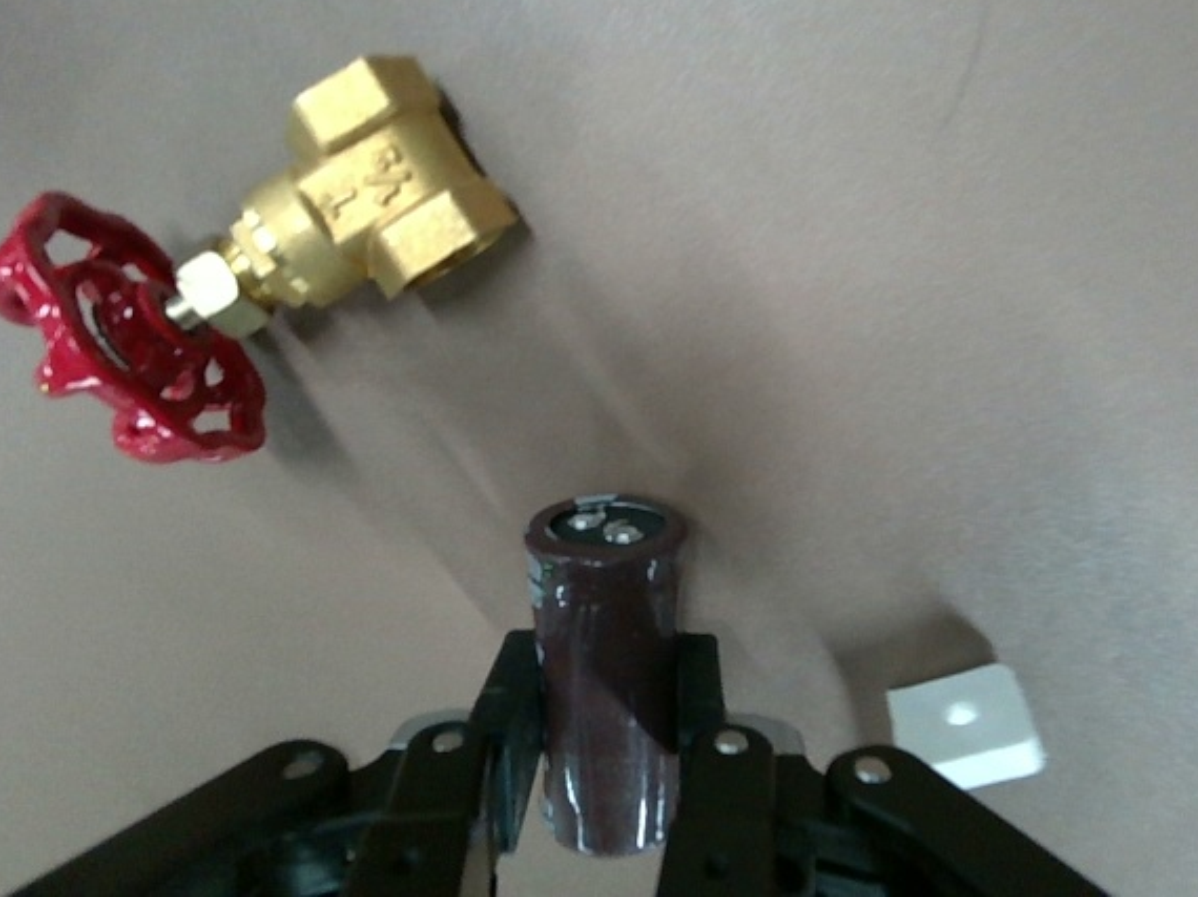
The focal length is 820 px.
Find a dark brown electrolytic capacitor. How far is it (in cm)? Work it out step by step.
Position in the image: (604, 669)
Edge pixels: (606, 494), (606, 856)
Apparent size = 856 - 494 = 362 px
Physical size: about 6.7 cm
Distance = focal length * physical size / apparent size = 820 * 6.7 / 362 = 15.2 cm
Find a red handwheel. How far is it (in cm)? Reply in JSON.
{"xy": [223, 389], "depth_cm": 14.8}
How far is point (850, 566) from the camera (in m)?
0.165
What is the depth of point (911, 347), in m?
0.153
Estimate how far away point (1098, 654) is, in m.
0.164
